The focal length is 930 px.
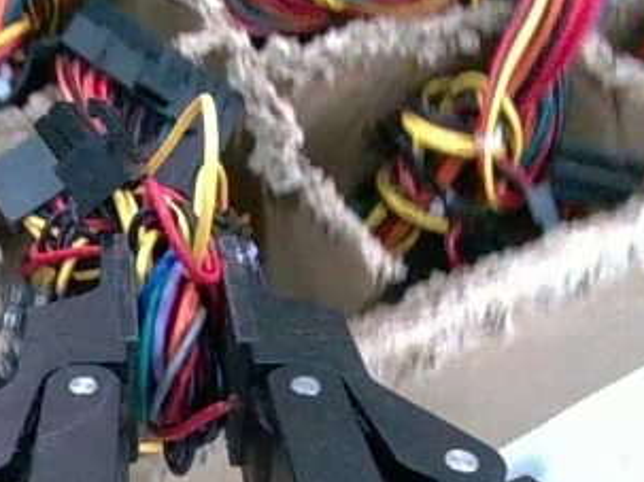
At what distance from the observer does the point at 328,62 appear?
10.52 inches

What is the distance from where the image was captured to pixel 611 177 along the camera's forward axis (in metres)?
0.28

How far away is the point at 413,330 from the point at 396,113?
0.355ft

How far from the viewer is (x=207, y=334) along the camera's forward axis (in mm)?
145

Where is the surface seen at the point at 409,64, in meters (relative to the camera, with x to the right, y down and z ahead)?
(0.023, -0.050, 0.278)

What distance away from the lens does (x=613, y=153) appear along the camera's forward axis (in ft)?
0.92

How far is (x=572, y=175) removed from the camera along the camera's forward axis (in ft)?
0.91

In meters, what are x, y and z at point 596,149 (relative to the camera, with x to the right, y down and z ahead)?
(0.074, -0.025, 0.282)

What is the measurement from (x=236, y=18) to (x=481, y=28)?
70 millimetres

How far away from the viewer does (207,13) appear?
255 mm

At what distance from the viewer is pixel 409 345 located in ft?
0.64

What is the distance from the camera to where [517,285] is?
21.1 centimetres

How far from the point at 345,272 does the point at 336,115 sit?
0.06 m

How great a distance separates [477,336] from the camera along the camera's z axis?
8.16 inches

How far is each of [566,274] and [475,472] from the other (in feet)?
0.39

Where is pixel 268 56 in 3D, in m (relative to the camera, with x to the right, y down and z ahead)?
(-0.016, -0.052, 0.264)
